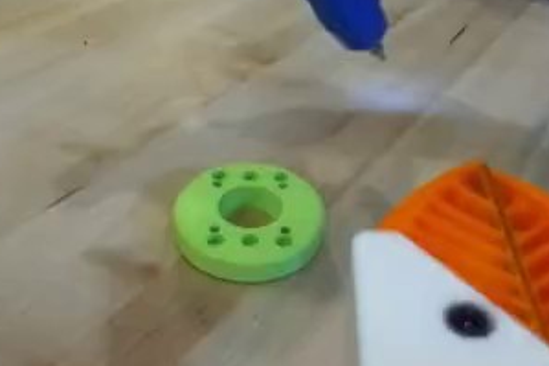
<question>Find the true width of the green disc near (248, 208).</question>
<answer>3.4 inches</answer>
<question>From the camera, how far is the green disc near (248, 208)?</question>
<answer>16.5 inches</answer>
